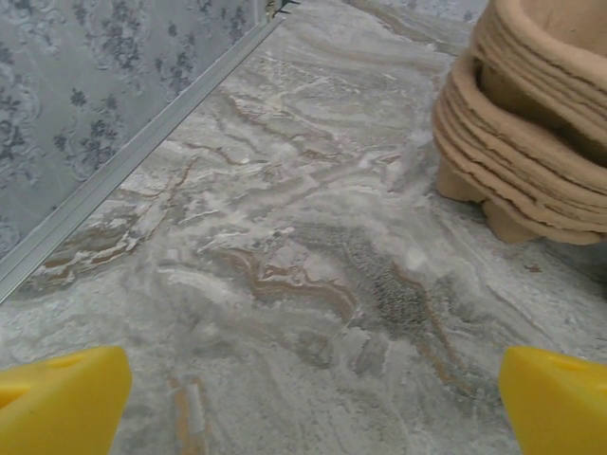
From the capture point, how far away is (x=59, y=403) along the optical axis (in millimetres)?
69

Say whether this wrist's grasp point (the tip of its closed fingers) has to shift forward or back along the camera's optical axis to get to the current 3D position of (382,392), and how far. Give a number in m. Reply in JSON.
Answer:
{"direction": "forward", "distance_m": 0.070}

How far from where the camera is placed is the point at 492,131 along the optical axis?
0.156 metres

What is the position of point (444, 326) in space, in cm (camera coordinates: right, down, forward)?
(6.7, 4.9, 18.3)

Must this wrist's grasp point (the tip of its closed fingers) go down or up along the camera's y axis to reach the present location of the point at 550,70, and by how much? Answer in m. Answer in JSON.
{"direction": "up", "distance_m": 0.089}

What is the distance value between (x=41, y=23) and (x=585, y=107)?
0.930 feet

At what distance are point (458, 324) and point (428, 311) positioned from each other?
16 mm

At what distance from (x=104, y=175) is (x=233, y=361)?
20.6cm

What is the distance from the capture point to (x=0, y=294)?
0.596 ft

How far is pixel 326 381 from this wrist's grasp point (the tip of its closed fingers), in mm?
79

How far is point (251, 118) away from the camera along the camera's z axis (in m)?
0.274

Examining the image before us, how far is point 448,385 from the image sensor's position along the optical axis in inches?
6.53

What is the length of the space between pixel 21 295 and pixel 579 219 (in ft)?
0.853

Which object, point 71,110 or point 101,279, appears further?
point 71,110

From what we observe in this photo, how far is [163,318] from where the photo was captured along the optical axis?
178 mm

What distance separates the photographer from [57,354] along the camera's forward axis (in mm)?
165

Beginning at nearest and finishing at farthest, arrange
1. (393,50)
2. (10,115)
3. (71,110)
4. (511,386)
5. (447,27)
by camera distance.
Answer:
(511,386) < (10,115) < (71,110) < (393,50) < (447,27)

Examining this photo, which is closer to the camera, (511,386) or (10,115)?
(511,386)

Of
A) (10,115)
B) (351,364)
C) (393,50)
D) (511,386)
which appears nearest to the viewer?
(511,386)

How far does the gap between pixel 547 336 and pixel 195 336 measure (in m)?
0.171

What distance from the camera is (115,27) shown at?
270mm

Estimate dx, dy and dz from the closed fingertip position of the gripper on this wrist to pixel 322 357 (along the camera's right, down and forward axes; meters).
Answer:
(0.005, 0.025, 0.078)

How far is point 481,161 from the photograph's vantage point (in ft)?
0.550

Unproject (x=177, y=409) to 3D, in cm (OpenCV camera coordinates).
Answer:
(-5.4, 7.6, 15.4)

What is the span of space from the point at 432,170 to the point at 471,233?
5.4 centimetres

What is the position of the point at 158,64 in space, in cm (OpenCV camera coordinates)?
(-13.2, -14.4, 32.5)

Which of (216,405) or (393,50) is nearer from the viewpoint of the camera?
(216,405)
